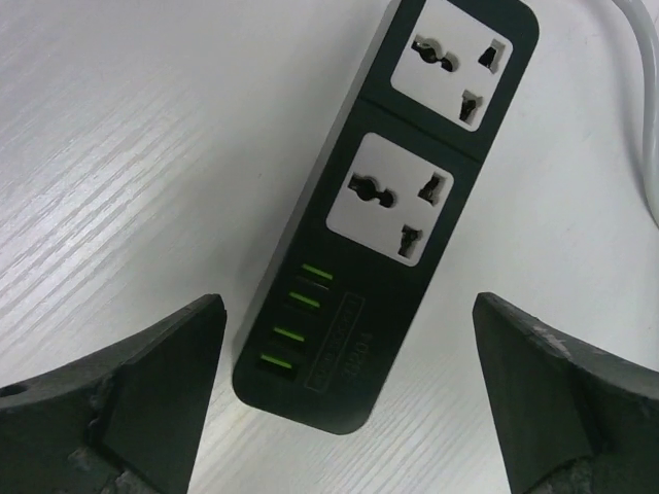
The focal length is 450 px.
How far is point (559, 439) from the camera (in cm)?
8.9
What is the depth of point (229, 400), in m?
0.167
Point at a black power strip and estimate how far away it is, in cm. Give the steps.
Position in the image: (419, 120)
Edges: (316, 172), (451, 233)
Apparent span = √((451 - 316)² + (233 - 172)²) = 148 px
Actual span ≈ 5.0 cm
Depth = focal length × actual span / apparent span = 450 × 5.0 / 148 = 15.2 cm
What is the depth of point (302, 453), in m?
0.179
